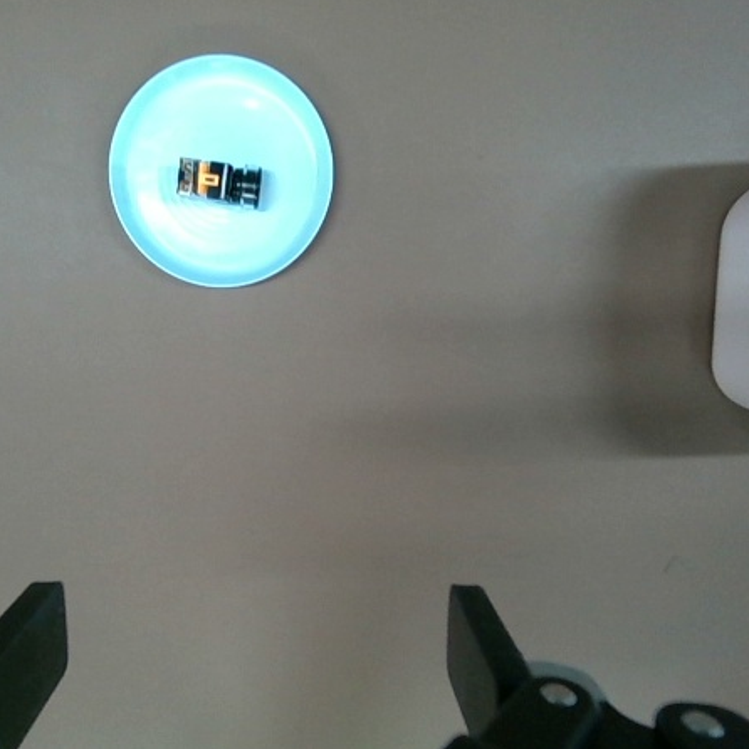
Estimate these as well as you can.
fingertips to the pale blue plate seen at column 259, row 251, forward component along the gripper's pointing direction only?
40.8cm.

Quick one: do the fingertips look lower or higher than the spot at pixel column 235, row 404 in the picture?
The fingertips are lower in the picture.

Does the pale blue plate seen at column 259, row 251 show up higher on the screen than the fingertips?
Yes.

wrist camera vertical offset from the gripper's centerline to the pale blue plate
Approximately 13.3cm up.

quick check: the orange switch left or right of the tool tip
The orange switch? left.

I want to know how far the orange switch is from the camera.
Roughly 51.9cm from the viewpoint.

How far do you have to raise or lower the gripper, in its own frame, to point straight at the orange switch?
I'd say 18.3cm up.

